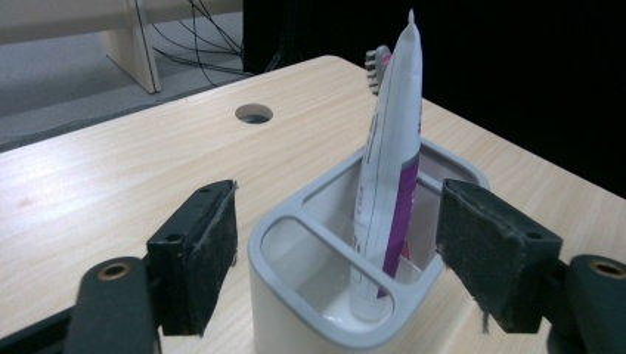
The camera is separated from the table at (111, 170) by 12.5 inches.
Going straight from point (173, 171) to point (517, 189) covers 15.3 inches.
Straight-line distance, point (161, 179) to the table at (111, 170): 2.0 inches.
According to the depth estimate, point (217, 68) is 68.2 inches from the camera.
